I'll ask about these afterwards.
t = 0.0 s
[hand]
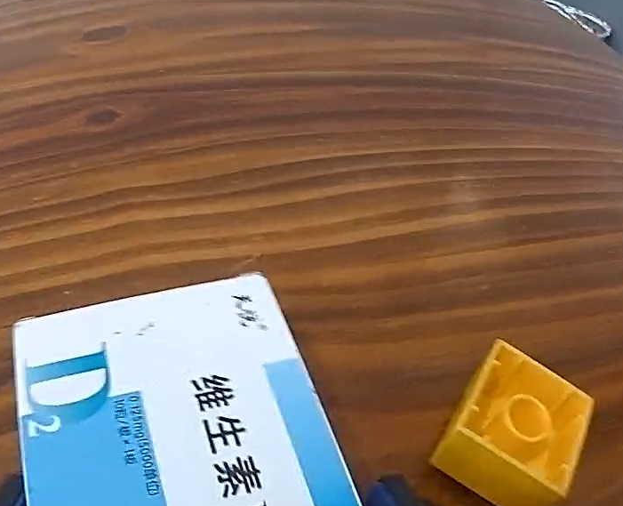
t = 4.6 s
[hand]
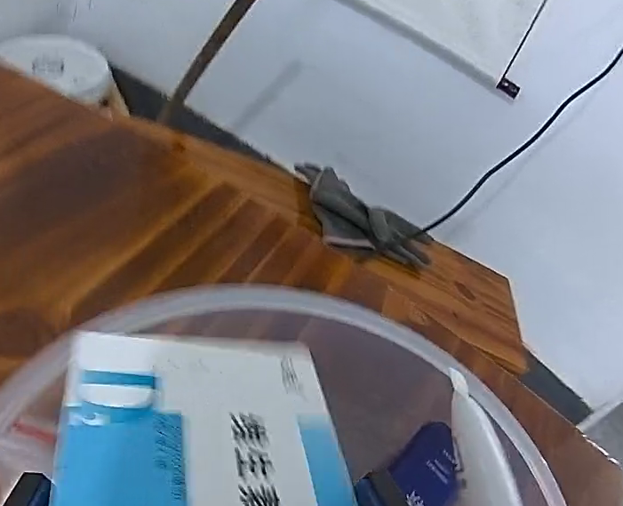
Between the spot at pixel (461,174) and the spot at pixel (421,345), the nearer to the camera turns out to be the spot at pixel (421,345).
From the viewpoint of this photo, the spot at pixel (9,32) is 113 cm away.
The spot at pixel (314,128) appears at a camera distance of 118 cm.
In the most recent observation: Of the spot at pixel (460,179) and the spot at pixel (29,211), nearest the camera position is the spot at pixel (29,211).
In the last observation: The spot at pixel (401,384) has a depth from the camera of 21 cm.
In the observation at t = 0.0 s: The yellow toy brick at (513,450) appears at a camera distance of 12 cm.
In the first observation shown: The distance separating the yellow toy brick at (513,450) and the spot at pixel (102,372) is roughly 10 cm.
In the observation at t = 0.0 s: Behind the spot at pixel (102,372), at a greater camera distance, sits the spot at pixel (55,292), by 4 cm.
